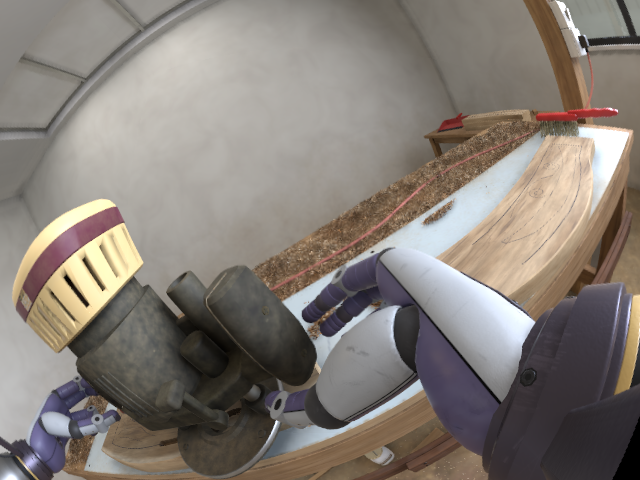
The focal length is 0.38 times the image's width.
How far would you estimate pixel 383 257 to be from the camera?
12.4cm

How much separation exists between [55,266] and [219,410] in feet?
0.51

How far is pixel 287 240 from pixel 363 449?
82.39 inches

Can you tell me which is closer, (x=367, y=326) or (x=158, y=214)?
(x=367, y=326)

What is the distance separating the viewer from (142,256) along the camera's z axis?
2.00 m

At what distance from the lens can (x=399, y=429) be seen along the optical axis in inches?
9.03

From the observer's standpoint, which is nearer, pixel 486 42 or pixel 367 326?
pixel 367 326

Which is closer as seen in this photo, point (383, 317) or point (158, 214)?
point (383, 317)

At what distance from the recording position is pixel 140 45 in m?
1.31

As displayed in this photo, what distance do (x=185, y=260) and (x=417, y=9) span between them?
344.7 centimetres

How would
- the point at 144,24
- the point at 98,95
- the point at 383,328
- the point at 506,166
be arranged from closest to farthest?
1. the point at 383,328
2. the point at 506,166
3. the point at 144,24
4. the point at 98,95

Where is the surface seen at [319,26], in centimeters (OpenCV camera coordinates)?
(-0.5, -196.7, 166.7)

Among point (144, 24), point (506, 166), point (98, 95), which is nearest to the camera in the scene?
point (506, 166)

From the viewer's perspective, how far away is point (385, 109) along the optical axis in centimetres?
205.8

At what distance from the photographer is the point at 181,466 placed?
0.18 metres

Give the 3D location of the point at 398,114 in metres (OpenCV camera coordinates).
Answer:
(0.763, -1.221, 2.096)

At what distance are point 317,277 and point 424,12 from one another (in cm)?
275.2

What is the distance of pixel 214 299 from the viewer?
0.14 meters

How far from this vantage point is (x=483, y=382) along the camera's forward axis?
4.0cm

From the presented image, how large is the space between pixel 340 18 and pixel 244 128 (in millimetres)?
1445

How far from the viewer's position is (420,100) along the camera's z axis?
208.6 centimetres

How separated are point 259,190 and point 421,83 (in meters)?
1.97

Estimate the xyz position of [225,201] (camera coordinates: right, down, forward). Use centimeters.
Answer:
(-83.2, -33.9, 203.9)
